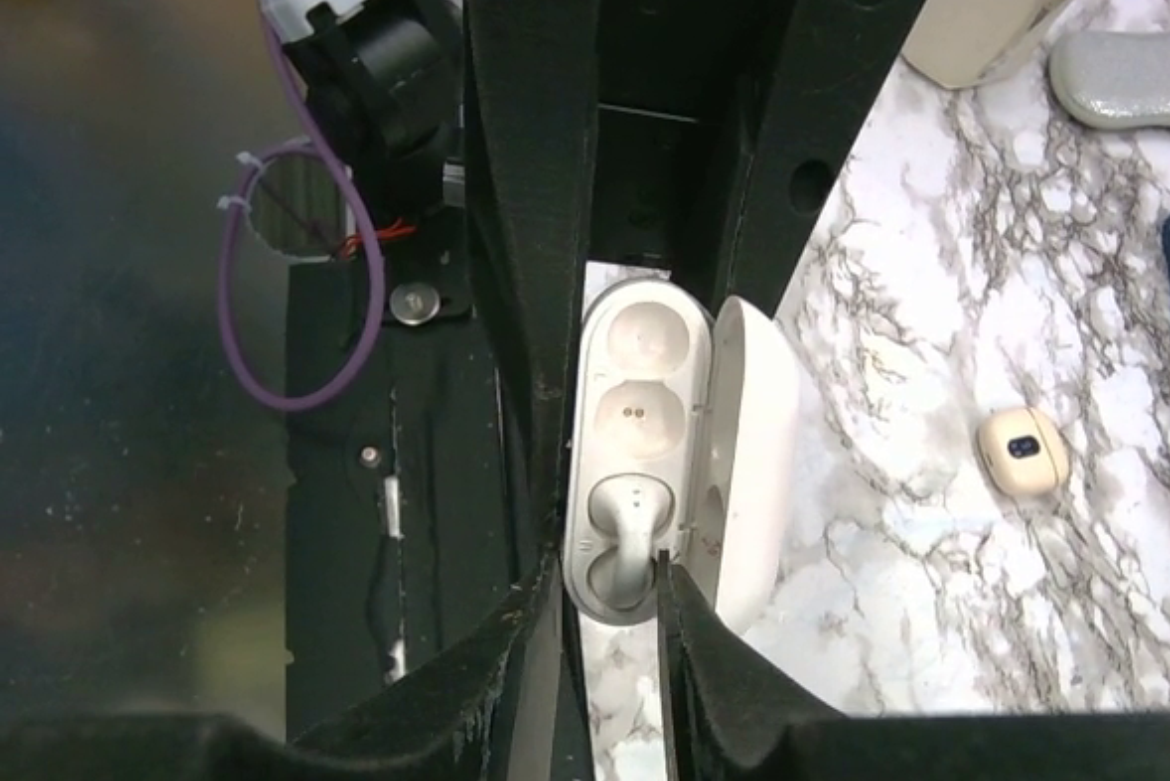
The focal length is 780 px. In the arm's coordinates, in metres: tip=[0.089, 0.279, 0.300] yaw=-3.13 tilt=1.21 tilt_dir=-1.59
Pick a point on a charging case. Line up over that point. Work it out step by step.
Charging case: pixel (686, 402)
Spot straight below the gripper: (609, 578)
Offset right in the image ≈ 0.013 m
Offset up in the image ≈ 0.029 m
Image right, in the arm's axes = (cos(yaw), sin(yaw)) = (cos(-3.13), sin(-3.13)) = (-1.000, -0.012)
Image up, in the arm's axes = (-sin(yaw), cos(yaw)) = (0.012, -1.000)
Move = offset right × image right + offset up × image up = 0.013 × (-1.000, -0.012) + 0.029 × (0.012, -1.000) = (-0.013, -0.029) m
Goal = tip + move = (0.089, 0.279) + (-0.013, -0.029) = (0.076, 0.250) m
Length of the move = √((-0.013)² + (-0.029)²) = 0.032 m
Lined up before moving (within 0.02 m)? 0.032 ≥ 0.02, so no
